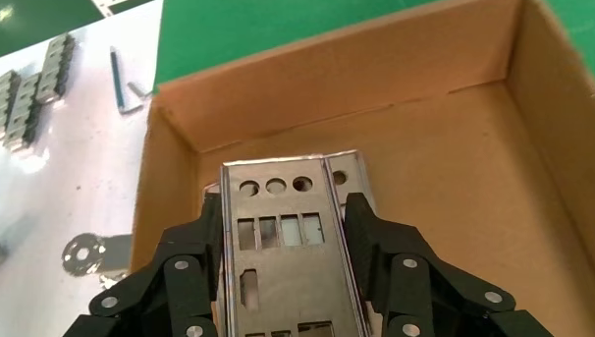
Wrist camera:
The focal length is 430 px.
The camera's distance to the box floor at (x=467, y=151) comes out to 21.1 centimetres.
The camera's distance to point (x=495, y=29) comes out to 20.4 centimetres.
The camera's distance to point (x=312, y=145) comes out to 23.5 centimetres.
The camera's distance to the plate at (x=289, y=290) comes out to 14.6 centimetres.
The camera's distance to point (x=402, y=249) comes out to 12.8 centimetres.
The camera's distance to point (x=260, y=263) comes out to 15.2 centimetres.
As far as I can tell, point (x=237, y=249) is 15.6 centimetres from the camera.
